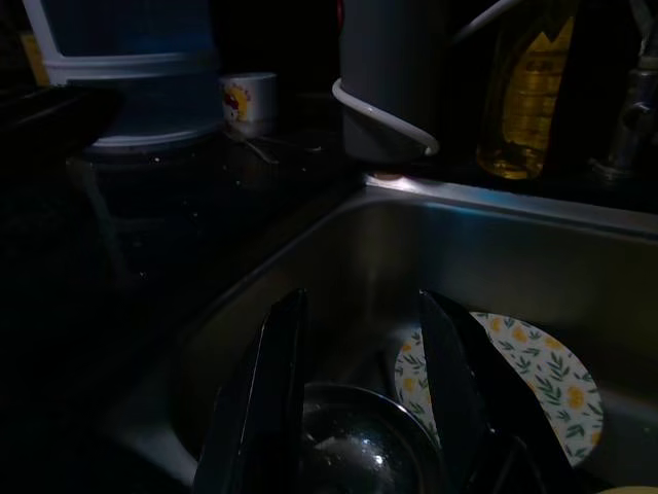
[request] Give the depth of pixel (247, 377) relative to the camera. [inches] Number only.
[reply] 3.0
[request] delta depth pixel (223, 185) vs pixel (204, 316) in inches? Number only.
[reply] 5.2
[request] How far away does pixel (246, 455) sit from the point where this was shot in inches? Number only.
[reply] 2.4
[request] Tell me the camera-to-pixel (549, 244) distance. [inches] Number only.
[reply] 16.4
